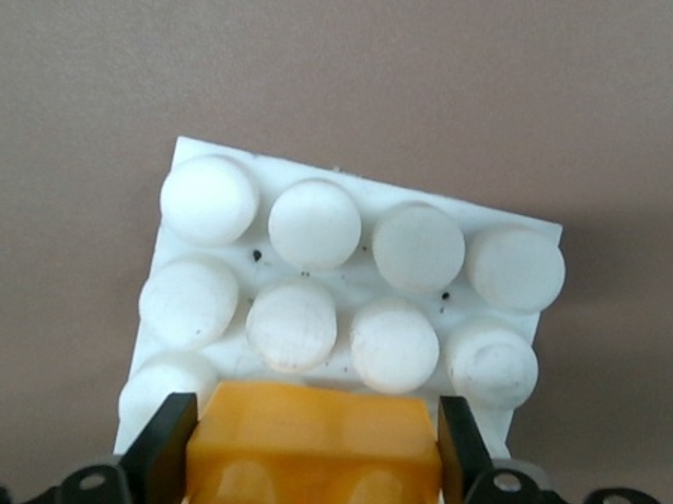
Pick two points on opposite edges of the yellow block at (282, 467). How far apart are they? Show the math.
Real size ≈ 5.8 cm
Endpoints: (187, 467), (441, 467)
Apparent size = 441 − 187 = 254 px
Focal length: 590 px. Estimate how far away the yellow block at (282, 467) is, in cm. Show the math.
Depth = focal length × real size / apparent size = 590 × 5.8 / 254 = 13.5 cm
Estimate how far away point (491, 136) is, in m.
0.194
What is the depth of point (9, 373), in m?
0.193
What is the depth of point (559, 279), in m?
0.179
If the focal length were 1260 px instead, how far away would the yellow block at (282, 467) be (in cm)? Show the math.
Depth = focal length × real size / apparent size = 1260 × 5.8 / 254 = 28.8 cm
